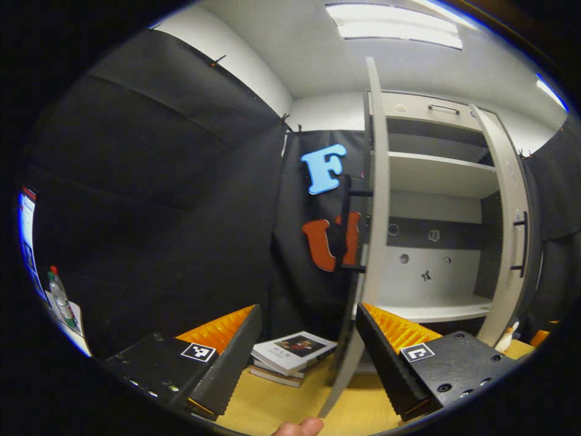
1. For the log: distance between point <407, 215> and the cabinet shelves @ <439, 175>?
199 mm.
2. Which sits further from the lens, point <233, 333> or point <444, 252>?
Point <444, 252>.
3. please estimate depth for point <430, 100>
393 mm.
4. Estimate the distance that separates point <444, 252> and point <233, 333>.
693 mm.
